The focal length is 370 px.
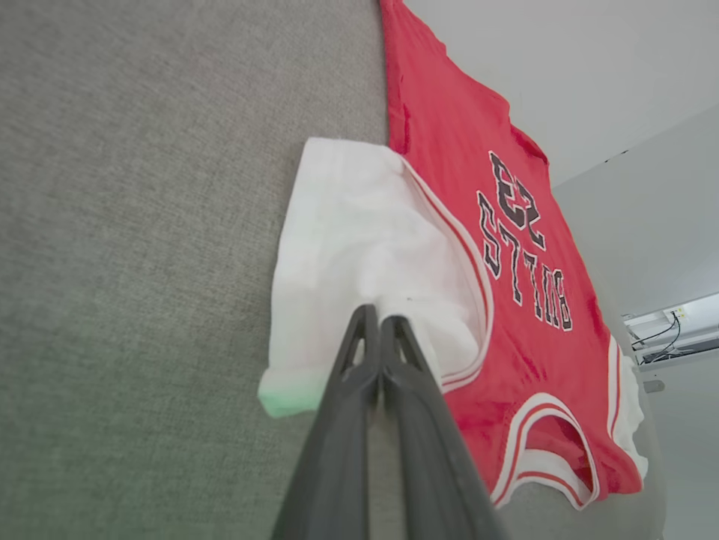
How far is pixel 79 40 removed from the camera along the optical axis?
4.91 inches

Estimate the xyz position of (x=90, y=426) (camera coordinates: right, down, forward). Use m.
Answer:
(-0.074, 0.043, 0.105)

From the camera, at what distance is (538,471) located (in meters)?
0.230

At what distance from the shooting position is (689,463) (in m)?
1.204

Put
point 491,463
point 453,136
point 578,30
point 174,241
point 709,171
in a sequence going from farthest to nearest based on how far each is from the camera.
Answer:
1. point 709,171
2. point 578,30
3. point 453,136
4. point 491,463
5. point 174,241

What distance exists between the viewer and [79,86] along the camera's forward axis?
0.396ft

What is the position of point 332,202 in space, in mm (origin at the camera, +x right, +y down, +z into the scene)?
(-12, -29, 161)

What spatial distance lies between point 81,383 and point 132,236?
0.147 feet

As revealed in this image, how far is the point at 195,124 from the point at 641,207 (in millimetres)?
1124

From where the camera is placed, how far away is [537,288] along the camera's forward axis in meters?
0.299

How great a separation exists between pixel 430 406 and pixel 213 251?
0.098 metres

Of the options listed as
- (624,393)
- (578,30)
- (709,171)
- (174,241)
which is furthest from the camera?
(709,171)

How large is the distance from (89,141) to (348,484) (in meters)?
0.127

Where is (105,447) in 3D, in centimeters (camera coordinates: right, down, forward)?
(-7.1, 4.9, 10.6)

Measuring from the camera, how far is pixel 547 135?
27.11 inches

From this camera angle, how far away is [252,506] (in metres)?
0.127

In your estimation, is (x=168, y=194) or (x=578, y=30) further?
(x=578, y=30)

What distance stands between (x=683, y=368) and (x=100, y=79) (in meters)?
1.861

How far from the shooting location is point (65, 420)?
0.102 metres

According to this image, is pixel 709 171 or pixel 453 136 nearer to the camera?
pixel 453 136

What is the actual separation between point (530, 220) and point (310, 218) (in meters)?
0.262

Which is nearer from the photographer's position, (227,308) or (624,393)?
(227,308)

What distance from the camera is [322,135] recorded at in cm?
18.5
